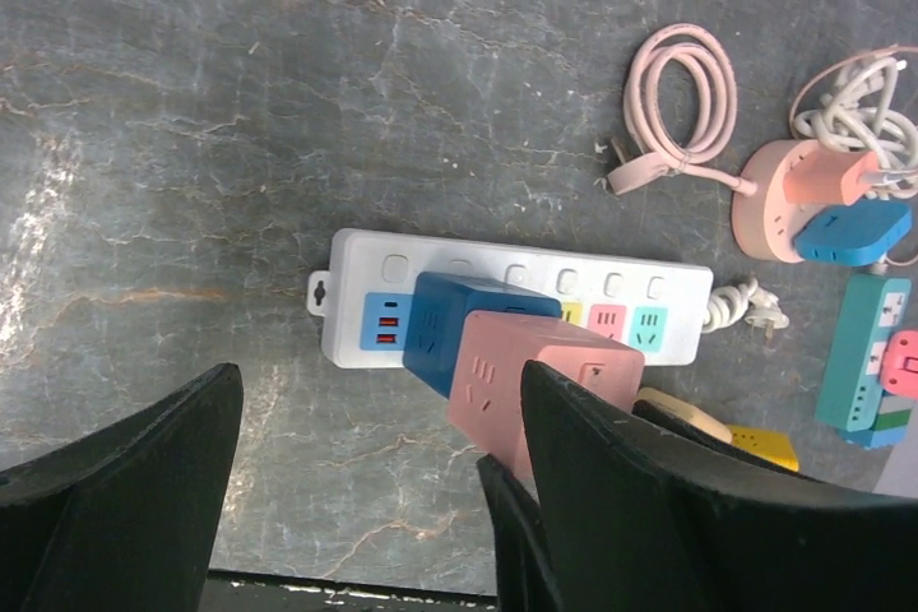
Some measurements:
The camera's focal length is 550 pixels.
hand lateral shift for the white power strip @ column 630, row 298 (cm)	right by 17.7
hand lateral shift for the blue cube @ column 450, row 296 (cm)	right by 3.6
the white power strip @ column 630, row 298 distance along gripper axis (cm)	17.2
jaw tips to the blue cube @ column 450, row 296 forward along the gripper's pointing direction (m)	0.107
